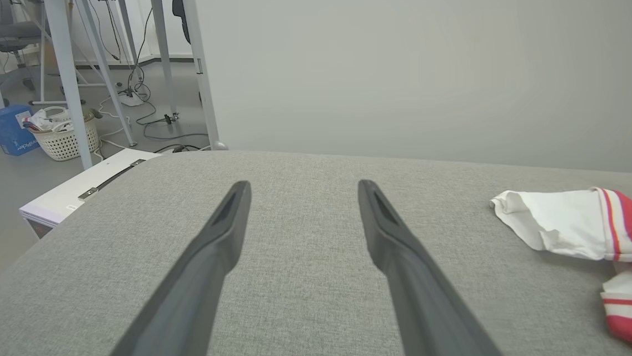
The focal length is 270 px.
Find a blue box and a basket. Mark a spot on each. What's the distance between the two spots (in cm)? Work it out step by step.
Blue box: pixel (5, 119), depth: about 110.6 cm
Basket: pixel (59, 144), depth: about 110.4 cm
Gap in the image plane: about 28.4 cm
Depth gap = 110.6 - 110.4 = 0.2 cm
Distance = sqrt(gap in the image plane^2 + depth gap^2) = sqrt(28.4^2 + 0.2^2) = 28.4 cm
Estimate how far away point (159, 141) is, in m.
1.313
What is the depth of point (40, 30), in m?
1.717
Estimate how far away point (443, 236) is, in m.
0.259
